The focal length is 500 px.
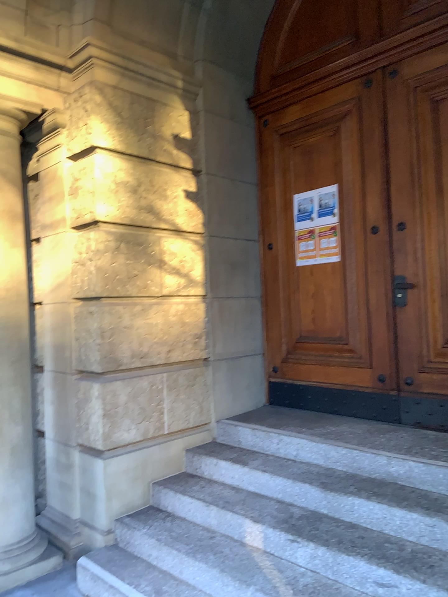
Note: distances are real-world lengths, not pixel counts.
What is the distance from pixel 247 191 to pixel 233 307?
1056mm

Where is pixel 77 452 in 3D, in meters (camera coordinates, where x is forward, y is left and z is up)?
(3.49, 1.03, -1.13)

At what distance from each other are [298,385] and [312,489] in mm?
1289

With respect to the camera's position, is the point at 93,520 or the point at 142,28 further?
the point at 142,28

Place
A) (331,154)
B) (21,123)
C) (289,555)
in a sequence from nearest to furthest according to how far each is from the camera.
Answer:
(289,555) → (21,123) → (331,154)

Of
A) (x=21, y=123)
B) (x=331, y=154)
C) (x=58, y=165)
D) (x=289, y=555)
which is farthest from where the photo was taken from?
(x=331, y=154)

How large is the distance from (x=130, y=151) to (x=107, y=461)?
2.16 meters

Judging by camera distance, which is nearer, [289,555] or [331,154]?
[289,555]

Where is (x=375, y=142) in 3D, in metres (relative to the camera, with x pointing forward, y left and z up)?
(3.64, -1.12, 1.10)

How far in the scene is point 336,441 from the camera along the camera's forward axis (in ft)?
10.6

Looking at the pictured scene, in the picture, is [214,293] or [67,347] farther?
[214,293]

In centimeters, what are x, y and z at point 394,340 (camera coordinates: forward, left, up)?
(357, -123, -35)

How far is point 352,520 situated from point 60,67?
11.4 ft

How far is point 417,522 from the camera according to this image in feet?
8.13

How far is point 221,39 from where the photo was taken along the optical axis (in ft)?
13.8

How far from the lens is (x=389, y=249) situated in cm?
357

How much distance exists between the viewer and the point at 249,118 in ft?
14.6

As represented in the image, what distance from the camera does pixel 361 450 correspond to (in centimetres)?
305

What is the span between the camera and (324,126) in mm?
3971

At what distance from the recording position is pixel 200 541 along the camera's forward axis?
288 cm

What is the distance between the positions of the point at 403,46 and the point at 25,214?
9.35 feet

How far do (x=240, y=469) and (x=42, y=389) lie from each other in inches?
63.6

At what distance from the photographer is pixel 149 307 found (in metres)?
3.62
